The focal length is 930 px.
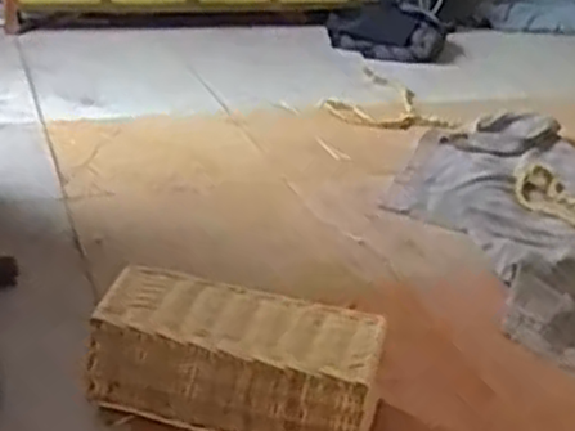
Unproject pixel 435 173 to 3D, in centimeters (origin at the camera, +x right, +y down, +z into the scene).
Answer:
(46.4, -13.0, 293.7)

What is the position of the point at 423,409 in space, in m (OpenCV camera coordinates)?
(0.252, 0.360, 1.698)

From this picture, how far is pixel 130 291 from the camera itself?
5.758ft

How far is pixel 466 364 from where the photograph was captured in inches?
72.60

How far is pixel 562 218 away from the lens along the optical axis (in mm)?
2624

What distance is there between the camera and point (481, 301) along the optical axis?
6.805ft

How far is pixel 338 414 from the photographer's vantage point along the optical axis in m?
1.54

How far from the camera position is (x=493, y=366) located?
73.87 inches

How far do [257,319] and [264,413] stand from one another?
196 mm

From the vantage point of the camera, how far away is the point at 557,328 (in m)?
2.03

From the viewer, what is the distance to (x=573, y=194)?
2.84 meters

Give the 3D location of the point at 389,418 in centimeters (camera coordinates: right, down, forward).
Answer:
(18.6, 37.2, 167.7)

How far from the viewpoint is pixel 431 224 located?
2.53m
